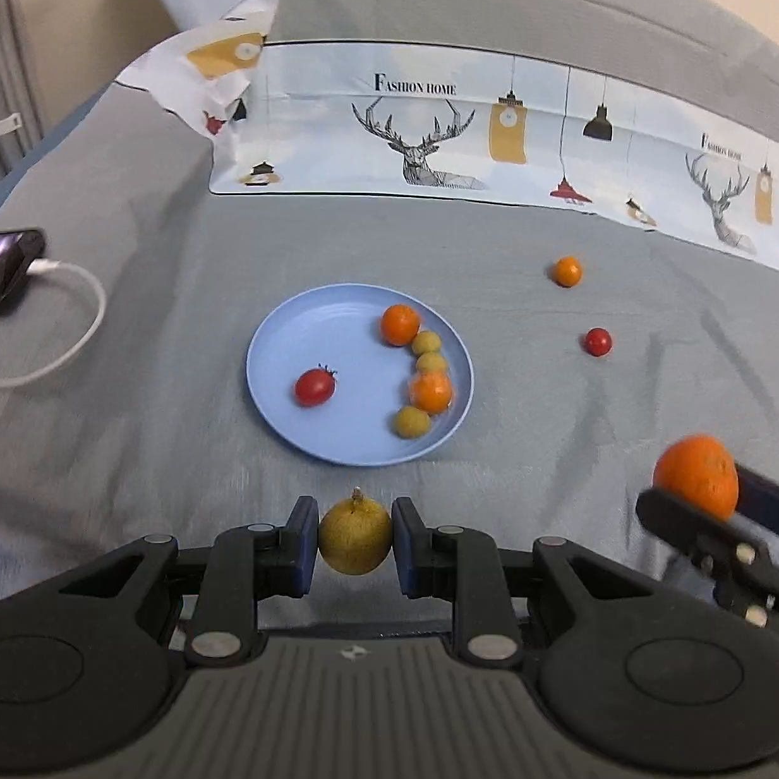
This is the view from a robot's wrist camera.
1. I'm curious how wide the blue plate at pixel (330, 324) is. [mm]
The estimated width of the blue plate at pixel (330, 324) is 195 millimetres.
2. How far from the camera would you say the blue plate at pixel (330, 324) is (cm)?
Along the camera's viewing axis, the blue plate at pixel (330, 324) is 44.3 centimetres out.
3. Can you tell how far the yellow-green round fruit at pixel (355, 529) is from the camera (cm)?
The depth of the yellow-green round fruit at pixel (355, 529) is 12.6 centimetres.
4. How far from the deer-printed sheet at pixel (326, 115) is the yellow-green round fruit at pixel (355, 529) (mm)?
Measured point to point, the yellow-green round fruit at pixel (355, 529) and the deer-printed sheet at pixel (326, 115) are 683 millimetres apart.
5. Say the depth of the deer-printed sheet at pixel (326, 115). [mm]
In camera coordinates, the deer-printed sheet at pixel (326, 115) has a depth of 627 millimetres.
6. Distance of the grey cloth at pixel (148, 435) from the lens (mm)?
In this image, the depth of the grey cloth at pixel (148, 435) is roughly 360 millimetres.
